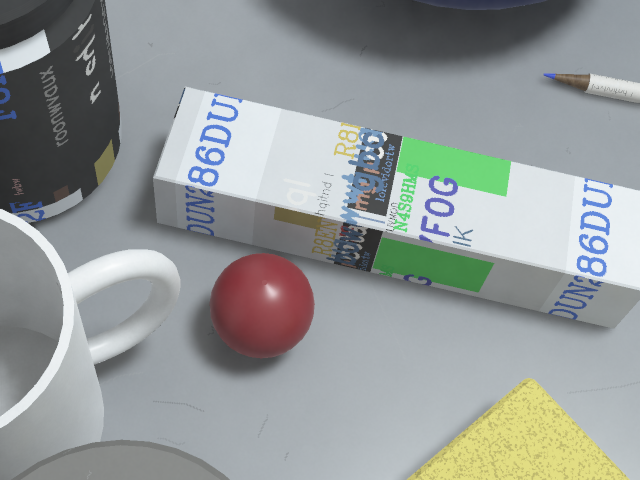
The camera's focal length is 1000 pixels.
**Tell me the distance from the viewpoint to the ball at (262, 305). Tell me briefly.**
About 14.2 inches from the camera.

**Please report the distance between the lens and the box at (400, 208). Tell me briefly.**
I'd estimate 15.3 inches.

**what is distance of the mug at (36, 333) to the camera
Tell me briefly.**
About 15.1 inches from the camera.

